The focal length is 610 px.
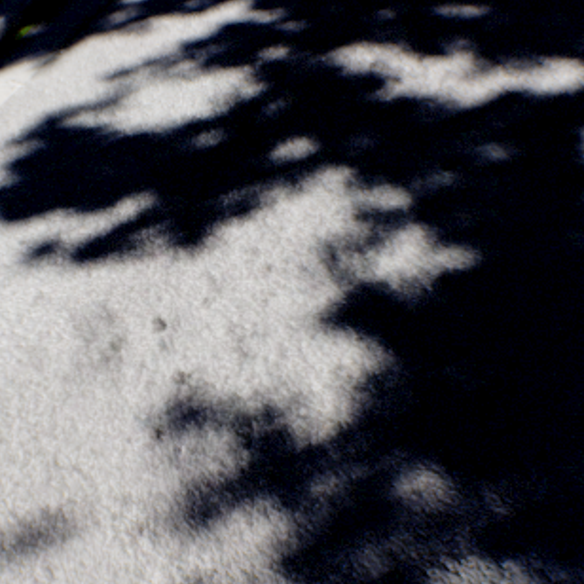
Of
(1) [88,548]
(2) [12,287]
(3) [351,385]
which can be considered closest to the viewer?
(1) [88,548]

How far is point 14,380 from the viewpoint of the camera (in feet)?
6.50

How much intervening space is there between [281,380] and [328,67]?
1749mm

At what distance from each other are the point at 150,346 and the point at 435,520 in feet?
3.43

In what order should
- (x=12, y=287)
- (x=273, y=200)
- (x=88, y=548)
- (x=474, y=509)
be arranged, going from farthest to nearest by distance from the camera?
1. (x=273, y=200)
2. (x=12, y=287)
3. (x=474, y=509)
4. (x=88, y=548)

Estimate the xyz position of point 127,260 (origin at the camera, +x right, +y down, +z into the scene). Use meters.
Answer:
(-0.66, -0.12, 2.31)

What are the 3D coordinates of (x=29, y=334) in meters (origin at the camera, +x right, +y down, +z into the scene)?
(-0.97, 0.16, 2.10)

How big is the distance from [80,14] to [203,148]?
1469mm

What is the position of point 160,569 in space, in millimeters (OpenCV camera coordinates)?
(-377, 781, 1644)

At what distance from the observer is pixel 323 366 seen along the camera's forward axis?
6.74ft

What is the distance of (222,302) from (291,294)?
0.25 m

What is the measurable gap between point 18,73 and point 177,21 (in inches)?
36.2

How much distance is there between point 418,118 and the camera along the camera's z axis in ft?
9.26

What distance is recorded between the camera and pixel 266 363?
6.74ft

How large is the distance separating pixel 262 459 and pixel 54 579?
692mm

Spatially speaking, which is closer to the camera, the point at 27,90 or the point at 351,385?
the point at 351,385

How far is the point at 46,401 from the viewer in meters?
1.94

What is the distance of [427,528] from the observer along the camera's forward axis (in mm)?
1756

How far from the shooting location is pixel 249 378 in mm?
2017

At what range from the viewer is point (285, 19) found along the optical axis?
333cm

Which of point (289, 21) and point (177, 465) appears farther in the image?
point (289, 21)

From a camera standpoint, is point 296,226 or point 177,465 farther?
point 296,226

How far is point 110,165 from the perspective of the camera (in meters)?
2.64
